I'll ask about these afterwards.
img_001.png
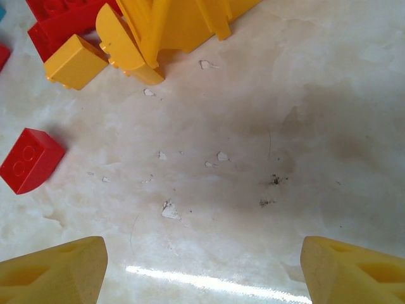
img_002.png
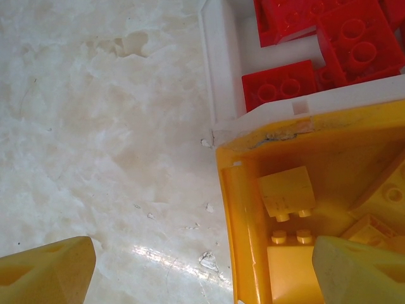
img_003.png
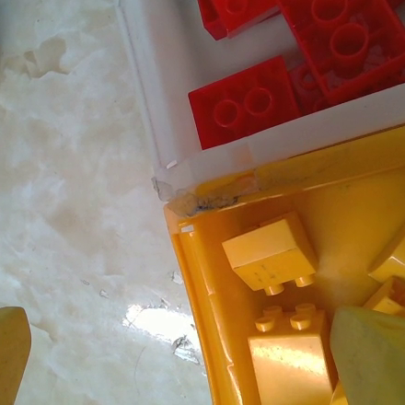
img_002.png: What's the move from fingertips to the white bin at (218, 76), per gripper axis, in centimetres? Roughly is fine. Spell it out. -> One centimetre right / five centimetres up / eleven centimetres forward.
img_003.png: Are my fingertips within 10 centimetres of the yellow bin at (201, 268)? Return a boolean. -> True
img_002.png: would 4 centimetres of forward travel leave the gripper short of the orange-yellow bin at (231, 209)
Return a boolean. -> True
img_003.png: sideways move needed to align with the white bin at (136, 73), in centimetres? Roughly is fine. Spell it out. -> Two centimetres left.
